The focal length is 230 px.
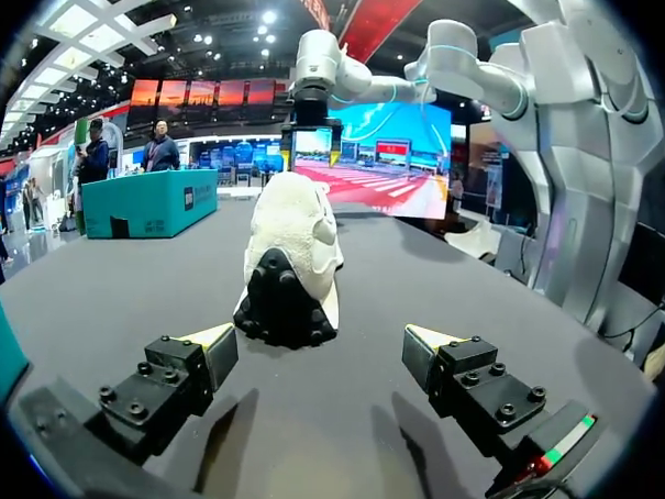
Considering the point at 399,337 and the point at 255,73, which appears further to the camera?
the point at 255,73

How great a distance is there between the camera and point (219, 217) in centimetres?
62.1

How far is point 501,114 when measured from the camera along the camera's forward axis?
1.448 ft

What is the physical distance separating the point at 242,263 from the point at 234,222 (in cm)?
28.5

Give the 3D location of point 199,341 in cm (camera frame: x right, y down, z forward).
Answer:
(-5.0, 3.5, 7.3)

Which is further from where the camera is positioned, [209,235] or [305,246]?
[209,235]

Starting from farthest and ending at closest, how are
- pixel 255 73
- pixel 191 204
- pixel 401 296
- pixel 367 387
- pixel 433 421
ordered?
pixel 255 73 → pixel 191 204 → pixel 401 296 → pixel 367 387 → pixel 433 421

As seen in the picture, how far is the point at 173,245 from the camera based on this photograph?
0.36 meters

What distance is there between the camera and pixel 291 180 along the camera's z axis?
0.507ft

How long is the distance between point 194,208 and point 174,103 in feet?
19.38

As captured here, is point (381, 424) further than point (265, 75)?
No

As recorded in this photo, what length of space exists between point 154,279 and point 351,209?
29.89 inches

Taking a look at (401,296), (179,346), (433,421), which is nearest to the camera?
(179,346)

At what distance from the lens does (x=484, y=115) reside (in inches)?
146.70

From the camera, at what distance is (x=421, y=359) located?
82mm

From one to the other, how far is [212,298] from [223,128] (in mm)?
5613

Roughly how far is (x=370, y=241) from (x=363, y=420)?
390 mm

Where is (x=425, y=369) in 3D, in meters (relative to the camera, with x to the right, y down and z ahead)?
(0.037, 0.048, 0.078)

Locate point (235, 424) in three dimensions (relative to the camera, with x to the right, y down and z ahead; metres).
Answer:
(-0.054, 0.098, 0.094)

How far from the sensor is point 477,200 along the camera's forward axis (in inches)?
168.45

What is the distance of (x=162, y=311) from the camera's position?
7.11 inches

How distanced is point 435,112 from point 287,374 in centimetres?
313.6

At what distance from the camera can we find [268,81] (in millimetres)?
4296
